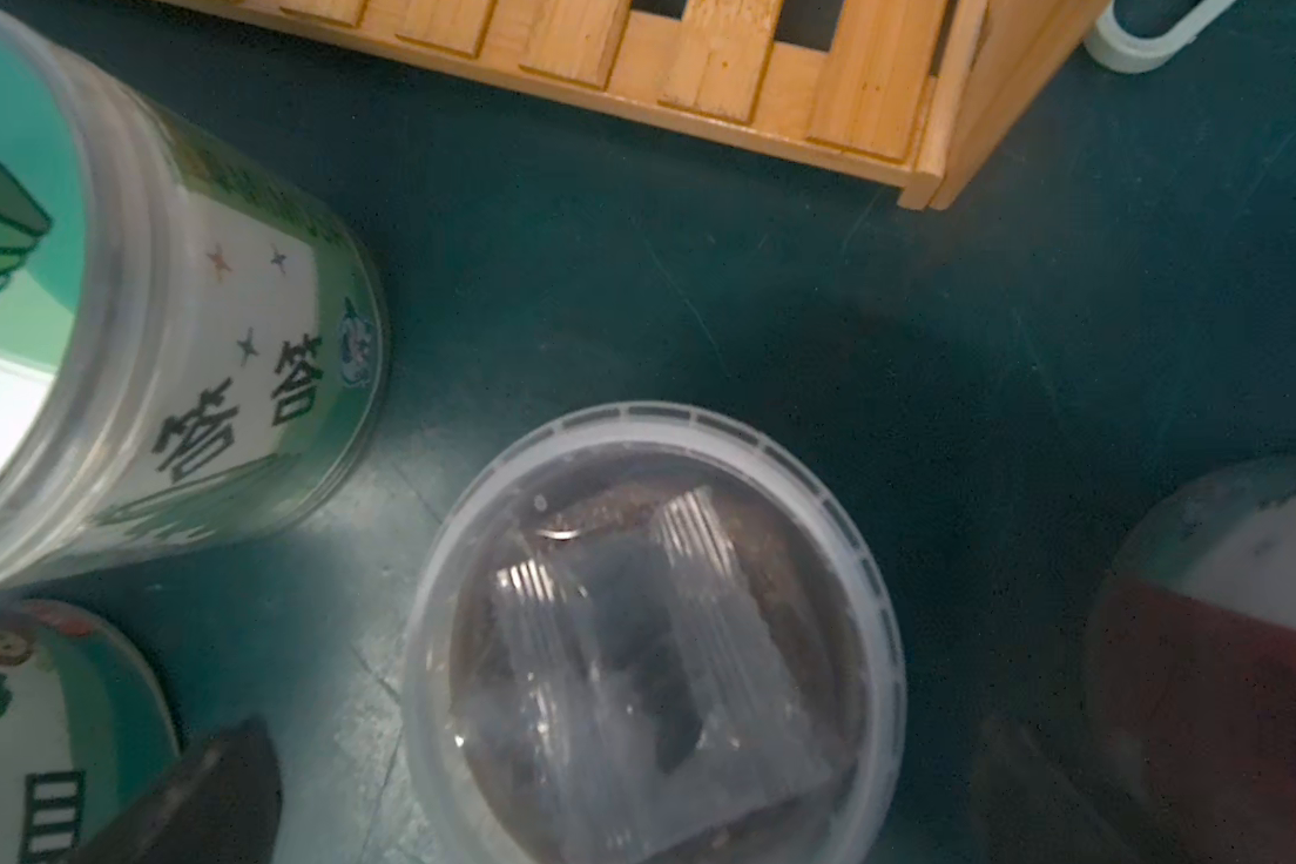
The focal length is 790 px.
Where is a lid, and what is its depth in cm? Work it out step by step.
Location: (656, 657)
Edge pixels: (410, 639), (900, 737)
Size in the image = √((900 − 410)² + (737 − 639)²) = 500 px
Physical size ≈ 7.0 cm
Distance from the camera = focal length × physical size / size in the image = 790 × 7.0 / 500 = 11.1 cm
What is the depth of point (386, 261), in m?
0.194
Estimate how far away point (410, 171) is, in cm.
19.6
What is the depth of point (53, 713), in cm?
15.6
